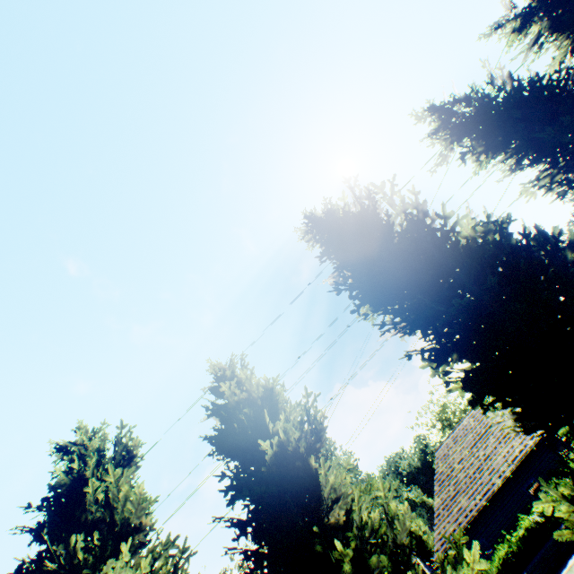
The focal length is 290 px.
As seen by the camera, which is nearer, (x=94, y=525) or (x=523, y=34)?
(x=94, y=525)

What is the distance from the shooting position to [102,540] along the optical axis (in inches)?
271

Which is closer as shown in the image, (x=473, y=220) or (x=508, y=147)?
(x=473, y=220)

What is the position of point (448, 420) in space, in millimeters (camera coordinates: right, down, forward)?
(37017, 30454, 65625)

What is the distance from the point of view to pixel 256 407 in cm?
679

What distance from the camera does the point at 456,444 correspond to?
24.2 metres

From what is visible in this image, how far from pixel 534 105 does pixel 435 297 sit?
572cm

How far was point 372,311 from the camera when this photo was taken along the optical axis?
7156 millimetres

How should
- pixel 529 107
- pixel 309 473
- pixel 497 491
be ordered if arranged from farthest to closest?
pixel 497 491 > pixel 529 107 > pixel 309 473

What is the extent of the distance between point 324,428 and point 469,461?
22.3 meters

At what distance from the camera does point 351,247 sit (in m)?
7.46

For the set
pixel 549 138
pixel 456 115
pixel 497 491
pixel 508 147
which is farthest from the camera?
pixel 497 491

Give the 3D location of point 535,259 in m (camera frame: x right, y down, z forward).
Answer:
(4.98, -0.55, 5.74)

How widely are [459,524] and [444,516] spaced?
1388 millimetres

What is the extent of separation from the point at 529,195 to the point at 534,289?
5.32 metres

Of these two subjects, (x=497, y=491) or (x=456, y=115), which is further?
(x=497, y=491)

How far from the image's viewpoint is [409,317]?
7.34m

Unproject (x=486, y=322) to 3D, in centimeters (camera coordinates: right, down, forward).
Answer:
(363, 64, 521)

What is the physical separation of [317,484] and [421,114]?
11.7 m

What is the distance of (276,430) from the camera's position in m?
6.55

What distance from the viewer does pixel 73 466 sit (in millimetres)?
8836

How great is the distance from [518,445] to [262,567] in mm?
22715

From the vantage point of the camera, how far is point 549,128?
6.74 metres
